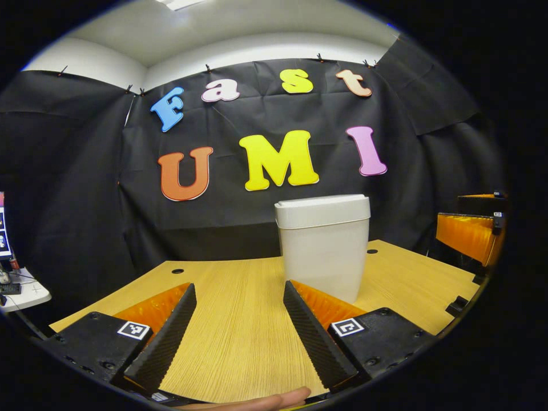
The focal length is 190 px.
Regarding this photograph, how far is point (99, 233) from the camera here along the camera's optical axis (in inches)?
21.32

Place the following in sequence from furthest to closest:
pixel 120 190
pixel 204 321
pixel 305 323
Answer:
pixel 120 190, pixel 204 321, pixel 305 323

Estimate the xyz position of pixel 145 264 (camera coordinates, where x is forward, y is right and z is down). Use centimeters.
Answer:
(73.9, -66.3, 35.5)

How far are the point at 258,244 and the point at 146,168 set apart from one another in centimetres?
69.4

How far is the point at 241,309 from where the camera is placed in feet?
1.197

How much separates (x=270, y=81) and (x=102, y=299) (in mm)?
1328

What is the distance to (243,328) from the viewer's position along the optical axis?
0.290 meters

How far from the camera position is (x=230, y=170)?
0.792m

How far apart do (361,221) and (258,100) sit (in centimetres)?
85.1

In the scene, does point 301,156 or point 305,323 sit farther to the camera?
point 301,156

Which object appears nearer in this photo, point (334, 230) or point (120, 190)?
point (334, 230)

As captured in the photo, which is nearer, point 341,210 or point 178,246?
point 341,210

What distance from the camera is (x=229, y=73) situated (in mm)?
793

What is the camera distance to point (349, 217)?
0.315 m

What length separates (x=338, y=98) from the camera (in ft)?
2.627

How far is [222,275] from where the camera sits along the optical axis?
22.37 inches

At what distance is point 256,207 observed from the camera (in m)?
0.776

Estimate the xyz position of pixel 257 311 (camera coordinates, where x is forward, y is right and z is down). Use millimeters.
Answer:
(356, -26, 279)

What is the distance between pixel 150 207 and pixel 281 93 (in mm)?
960

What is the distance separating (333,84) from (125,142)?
4.120 ft

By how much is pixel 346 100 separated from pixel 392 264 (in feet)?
3.009

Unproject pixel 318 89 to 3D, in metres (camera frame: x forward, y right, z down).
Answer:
(0.826, 0.290, -0.738)

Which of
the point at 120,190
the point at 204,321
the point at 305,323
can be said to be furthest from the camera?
the point at 120,190
